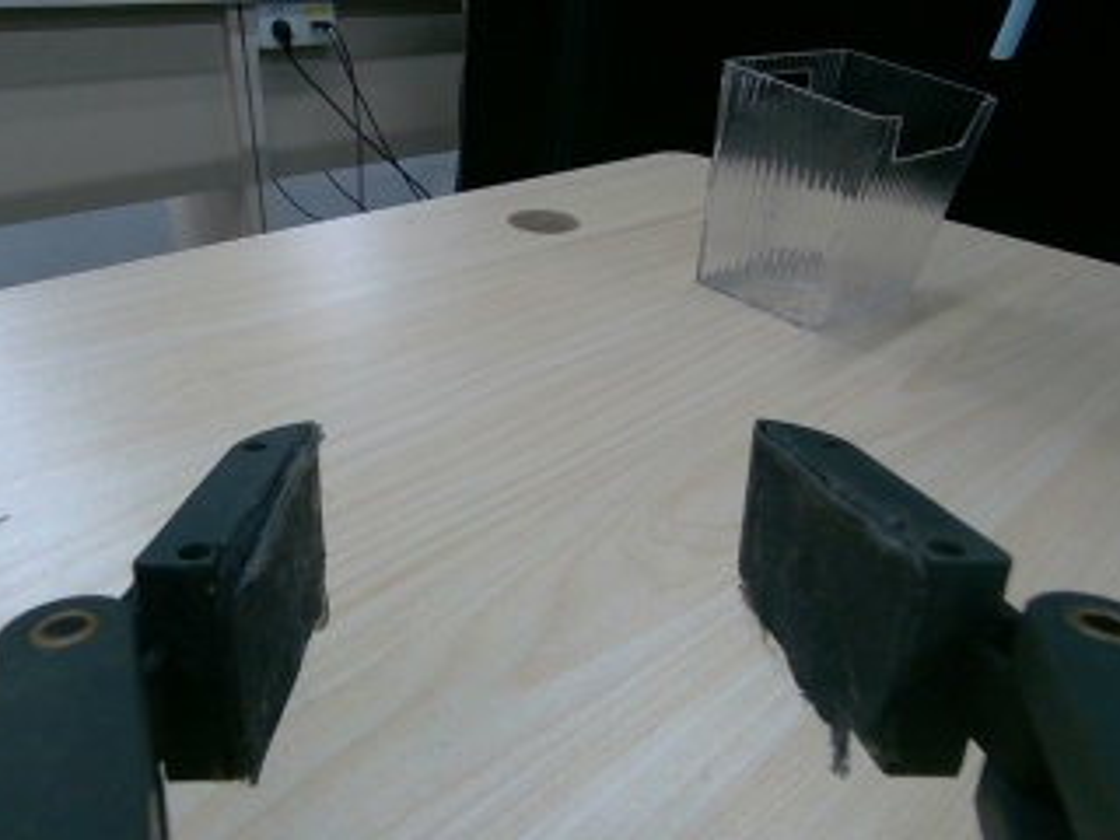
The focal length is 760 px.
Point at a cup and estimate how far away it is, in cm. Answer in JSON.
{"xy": [834, 187], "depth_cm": 34.7}
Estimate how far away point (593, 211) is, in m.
0.540
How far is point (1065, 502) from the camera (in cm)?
27.4
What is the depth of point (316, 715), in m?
0.190
